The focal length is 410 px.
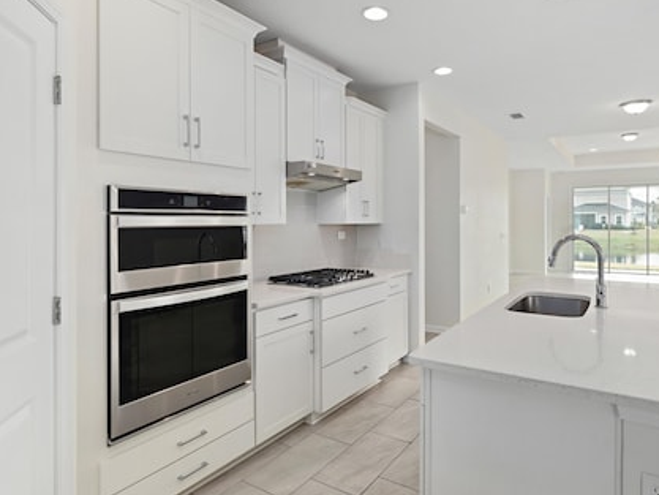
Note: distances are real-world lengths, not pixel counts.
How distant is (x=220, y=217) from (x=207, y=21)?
1.03 meters

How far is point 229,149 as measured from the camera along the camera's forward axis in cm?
233

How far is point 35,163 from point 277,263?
2104 mm

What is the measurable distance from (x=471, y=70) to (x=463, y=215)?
1.84 meters

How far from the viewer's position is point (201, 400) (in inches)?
85.7

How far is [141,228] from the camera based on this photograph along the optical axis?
190 centimetres

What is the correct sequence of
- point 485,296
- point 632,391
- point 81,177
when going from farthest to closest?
point 485,296 > point 81,177 > point 632,391

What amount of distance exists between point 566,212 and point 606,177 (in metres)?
1.20

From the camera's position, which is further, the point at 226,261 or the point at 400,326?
the point at 400,326

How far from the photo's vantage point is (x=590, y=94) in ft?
13.0

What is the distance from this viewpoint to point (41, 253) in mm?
1462

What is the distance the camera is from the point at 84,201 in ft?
5.74

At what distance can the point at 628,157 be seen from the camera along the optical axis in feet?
26.7

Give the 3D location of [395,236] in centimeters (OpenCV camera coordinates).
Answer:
(67, -12, 395)

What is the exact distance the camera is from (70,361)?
163cm

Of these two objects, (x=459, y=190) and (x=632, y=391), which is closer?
(x=632, y=391)

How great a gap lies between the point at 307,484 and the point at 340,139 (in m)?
2.42

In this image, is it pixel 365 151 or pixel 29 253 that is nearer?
pixel 29 253

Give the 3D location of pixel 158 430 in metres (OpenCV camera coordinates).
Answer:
(-0.75, 0.82, 2.02)

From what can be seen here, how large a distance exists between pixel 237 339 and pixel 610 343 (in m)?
1.79

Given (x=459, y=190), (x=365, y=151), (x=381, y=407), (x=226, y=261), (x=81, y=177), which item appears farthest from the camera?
(x=459, y=190)

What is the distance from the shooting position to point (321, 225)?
383 centimetres

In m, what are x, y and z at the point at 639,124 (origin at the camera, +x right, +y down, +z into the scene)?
(4.34, -1.73, 5.18)
